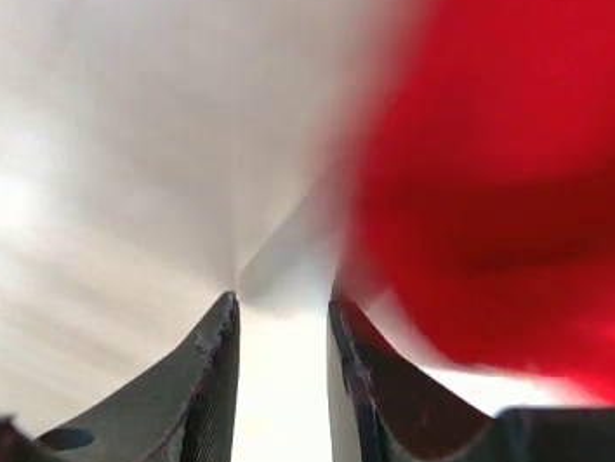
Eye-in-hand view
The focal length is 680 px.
more distant of point (x=586, y=6) / point (x=275, y=358) ... point (x=275, y=358)
range to the red cloth @ (x=614, y=120) (centimeters) ... 9.7
est. distance the red cloth @ (x=614, y=120) to point (x=336, y=409) (centimeters) ... 6.4
point (x=363, y=304) distance from viewpoint (centimeters) ... 14.3
point (x=4, y=49) depth estimate (centimeters) ... 11.7
Euclidean distance point (x=275, y=358) to point (x=363, y=304) (centimeters) ... 3.4
point (x=336, y=409) depth estimate (centimeters) ... 11.8
